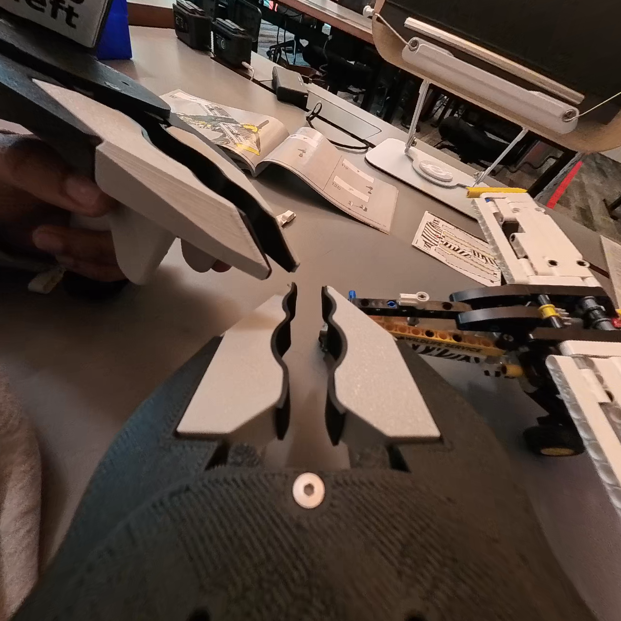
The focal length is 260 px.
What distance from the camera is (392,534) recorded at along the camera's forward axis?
4.4cm

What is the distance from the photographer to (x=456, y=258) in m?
0.322

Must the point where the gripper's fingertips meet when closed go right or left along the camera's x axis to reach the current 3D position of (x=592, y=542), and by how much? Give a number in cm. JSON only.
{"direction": "right", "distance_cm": 17.8}

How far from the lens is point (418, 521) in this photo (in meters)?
0.046

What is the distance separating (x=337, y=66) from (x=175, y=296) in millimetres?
1989

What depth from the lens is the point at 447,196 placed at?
1.376 ft

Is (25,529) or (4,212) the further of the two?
(4,212)

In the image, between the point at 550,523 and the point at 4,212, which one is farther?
the point at 550,523

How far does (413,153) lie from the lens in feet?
1.571

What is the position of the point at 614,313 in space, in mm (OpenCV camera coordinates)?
(185, 2, 159)

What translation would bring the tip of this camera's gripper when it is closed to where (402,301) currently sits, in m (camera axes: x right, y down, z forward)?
(0.054, 0.009, 0.000)

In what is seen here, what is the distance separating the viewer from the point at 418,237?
326 millimetres

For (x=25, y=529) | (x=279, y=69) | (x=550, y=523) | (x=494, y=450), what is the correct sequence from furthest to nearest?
1. (x=279, y=69)
2. (x=550, y=523)
3. (x=25, y=529)
4. (x=494, y=450)

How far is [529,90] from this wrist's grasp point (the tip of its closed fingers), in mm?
373

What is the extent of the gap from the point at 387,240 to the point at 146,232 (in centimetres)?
26.4

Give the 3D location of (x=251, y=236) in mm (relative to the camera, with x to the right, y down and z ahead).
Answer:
(-21, -27, 94)

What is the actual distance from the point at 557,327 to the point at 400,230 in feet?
0.720

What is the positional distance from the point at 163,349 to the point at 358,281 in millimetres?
174

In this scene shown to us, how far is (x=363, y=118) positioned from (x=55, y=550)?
0.717m

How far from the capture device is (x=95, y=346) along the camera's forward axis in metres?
0.160

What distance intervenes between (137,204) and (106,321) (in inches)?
4.71

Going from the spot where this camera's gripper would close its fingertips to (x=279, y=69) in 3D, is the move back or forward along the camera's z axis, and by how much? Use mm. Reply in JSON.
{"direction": "forward", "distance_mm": 386}

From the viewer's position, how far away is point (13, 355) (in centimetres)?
14.6

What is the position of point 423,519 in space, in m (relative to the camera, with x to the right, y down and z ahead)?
(0.020, 0.037, 0.046)

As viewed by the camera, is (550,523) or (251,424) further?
(550,523)

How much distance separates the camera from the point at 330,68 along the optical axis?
1.544 meters

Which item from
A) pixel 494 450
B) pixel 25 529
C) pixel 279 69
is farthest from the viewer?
pixel 279 69
